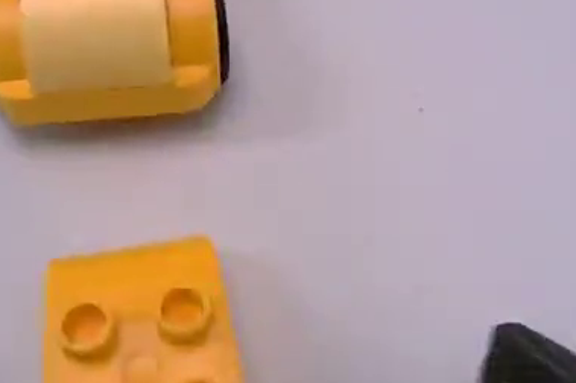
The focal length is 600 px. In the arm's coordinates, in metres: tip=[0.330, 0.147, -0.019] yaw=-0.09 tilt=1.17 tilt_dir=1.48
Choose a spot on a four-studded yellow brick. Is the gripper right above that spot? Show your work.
Four-studded yellow brick: pixel (152, 382)
Where the gripper would land: (211, 363)
Offset right in the image ~ -0.009 m
Offset up in the image ~ -0.003 m
Image right, in the arm's axes = (cos(yaw), sin(yaw)) = (cos(-0.09), sin(-0.09)) = (0.996, -0.090)
Image up, in the arm's axes = (-sin(yaw), cos(yaw)) = (0.090, 0.996)
Move = offset right * image right + offset up * image up = -0.009 * (0.996, -0.090) + (-0.003) * (0.090, 0.996) = (-0.009, -0.002) m
Goal = tip + move = (0.330, 0.147) + (-0.009, -0.002) = (0.321, 0.145) m
Distance to move = sqrt((-0.009)**2 + (-0.002)**2) = 0.009 m
Lined up (within 0.02 m)? 0.009 < 0.02, so yes
